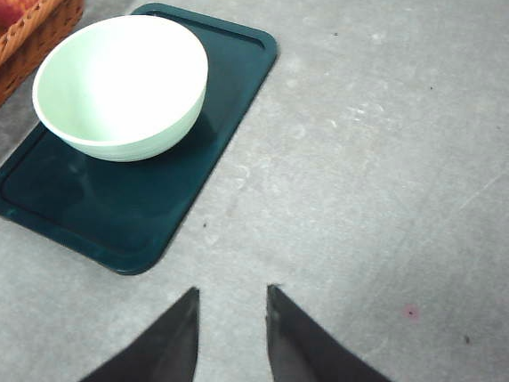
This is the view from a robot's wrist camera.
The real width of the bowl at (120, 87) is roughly 5 in.
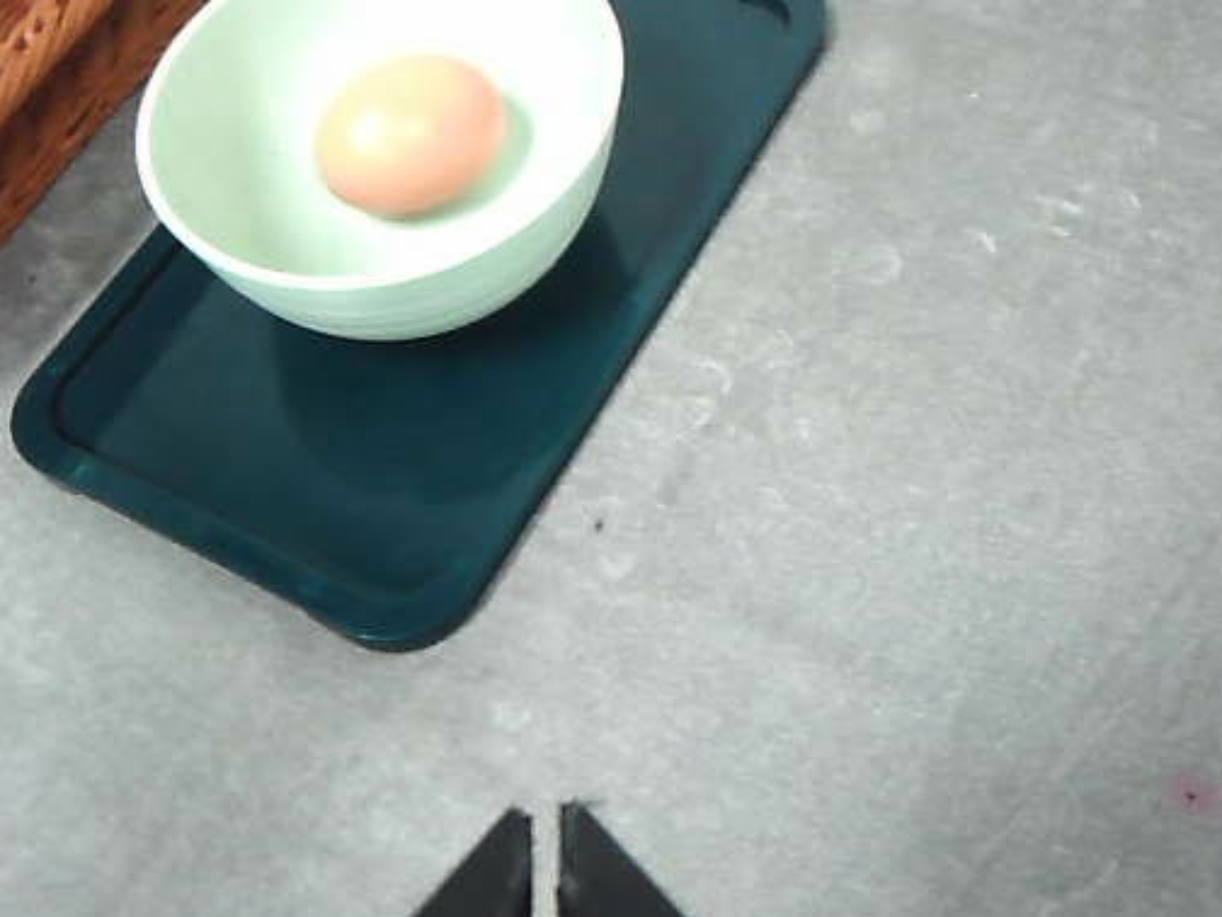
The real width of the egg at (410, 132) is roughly 2 in.
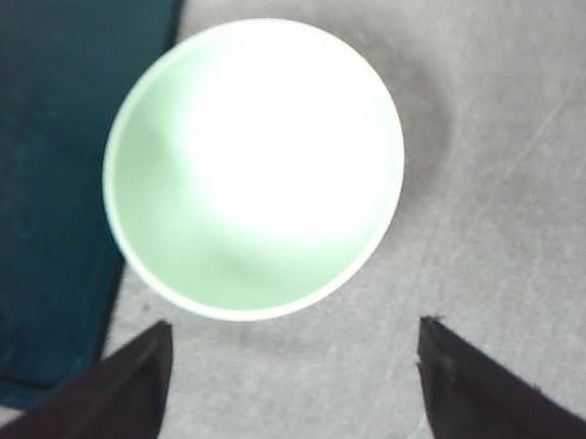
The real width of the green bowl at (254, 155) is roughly 5 in.
